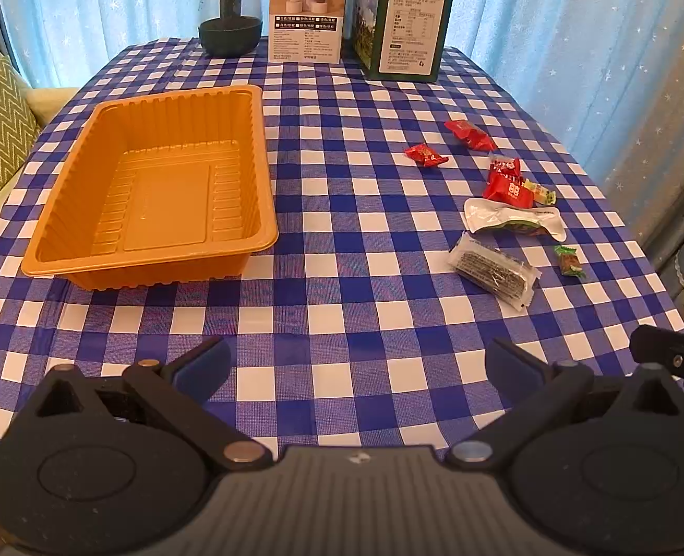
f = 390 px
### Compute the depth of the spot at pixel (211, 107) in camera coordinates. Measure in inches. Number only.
16.6

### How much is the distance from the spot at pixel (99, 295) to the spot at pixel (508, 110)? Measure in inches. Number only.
25.3

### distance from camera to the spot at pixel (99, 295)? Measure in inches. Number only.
11.8

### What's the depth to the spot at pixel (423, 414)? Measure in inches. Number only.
10.5

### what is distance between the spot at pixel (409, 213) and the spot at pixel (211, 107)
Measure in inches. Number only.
10.6

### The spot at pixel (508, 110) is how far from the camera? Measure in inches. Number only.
22.6

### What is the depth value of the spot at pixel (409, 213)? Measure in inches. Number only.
15.7

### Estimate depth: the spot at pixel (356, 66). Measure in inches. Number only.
24.8

